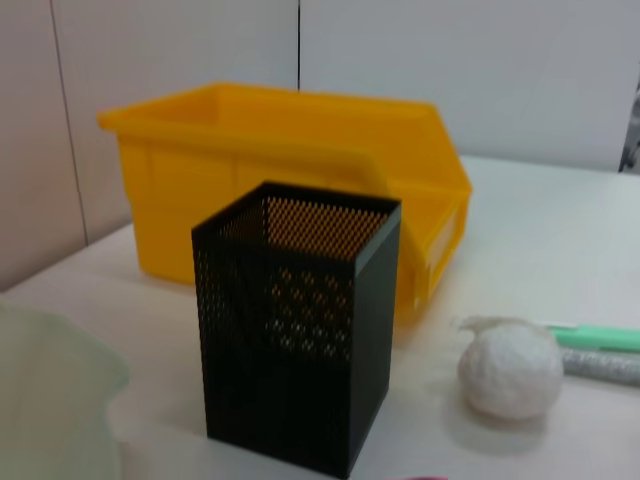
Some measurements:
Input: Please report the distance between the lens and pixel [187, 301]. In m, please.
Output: 0.409 m
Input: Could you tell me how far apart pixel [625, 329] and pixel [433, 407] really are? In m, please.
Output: 0.137 m
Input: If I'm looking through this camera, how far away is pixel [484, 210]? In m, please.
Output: 0.566 m
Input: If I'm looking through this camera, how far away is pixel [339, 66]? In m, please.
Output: 0.772 m
